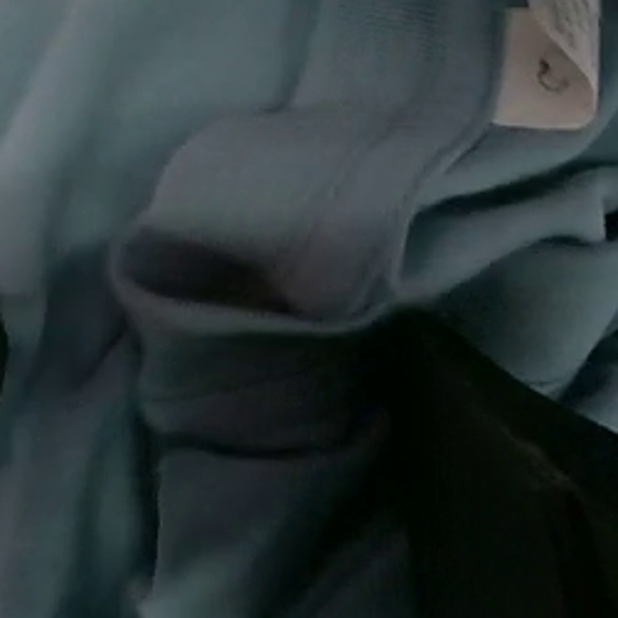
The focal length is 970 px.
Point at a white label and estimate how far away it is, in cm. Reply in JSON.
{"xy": [547, 92], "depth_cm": 13.4}
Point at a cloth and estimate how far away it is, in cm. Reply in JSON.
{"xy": [220, 153], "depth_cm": 14.1}
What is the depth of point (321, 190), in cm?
13.8
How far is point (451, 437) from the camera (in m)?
0.109
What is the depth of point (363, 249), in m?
0.136
